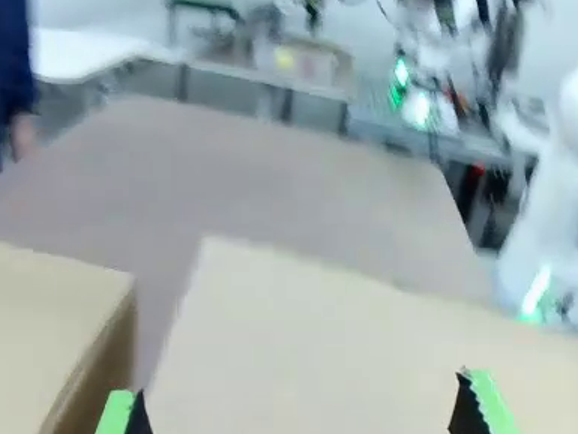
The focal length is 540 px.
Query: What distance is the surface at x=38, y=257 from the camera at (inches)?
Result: approximately 12.0 in
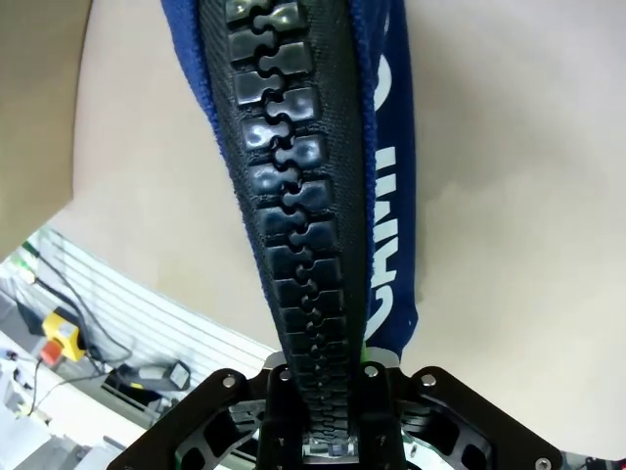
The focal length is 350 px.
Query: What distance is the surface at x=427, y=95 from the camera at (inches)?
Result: approximately 5.2 in
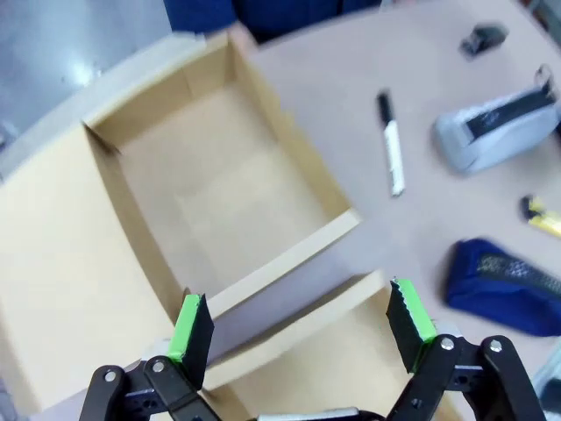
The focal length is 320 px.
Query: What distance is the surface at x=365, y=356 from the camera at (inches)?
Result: approximately 12.7 in
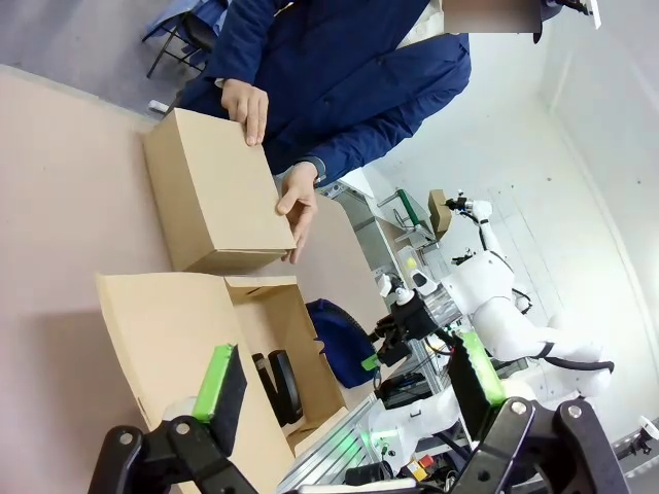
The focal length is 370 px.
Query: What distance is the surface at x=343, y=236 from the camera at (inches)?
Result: approximately 46.6 in
